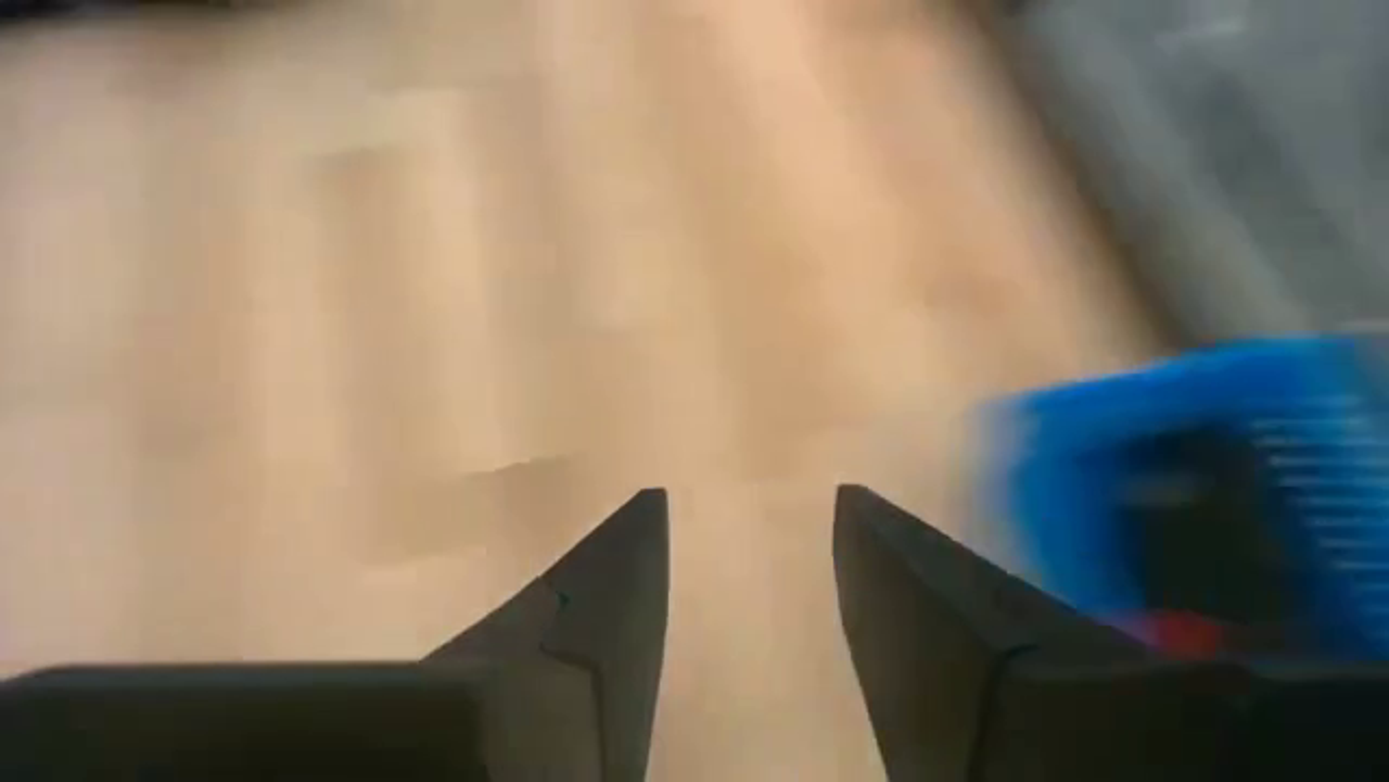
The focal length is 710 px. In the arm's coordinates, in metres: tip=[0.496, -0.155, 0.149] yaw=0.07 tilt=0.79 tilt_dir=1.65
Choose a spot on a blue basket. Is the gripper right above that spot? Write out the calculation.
Blue basket: at (1281, 389)
Spot straight below the gripper: (722, 628)
Error right in the image ~ 0.185 m
Error up in the image ~ 0.070 m
Image right, in the arm's axes = (cos(yaw), sin(yaw)) = (cos(0.07), sin(0.07)) = (0.998, 0.070)
Image up, in the arm's axes = (-sin(yaw), cos(yaw)) = (-0.070, 0.998)
Move = error right * image right + error up * image up = 0.185 * (0.998, 0.070) + 0.070 * (-0.070, 0.998) = (0.180, 0.083) m
Target = tip + move = (0.496, -0.155) + (0.180, 0.083) = (0.676, -0.072) m
Distance to move = sqrt(0.180**2 + 0.083**2) = 0.198 m
Lined up (within 0.02 m)? 0.198 >= 0.02, so no
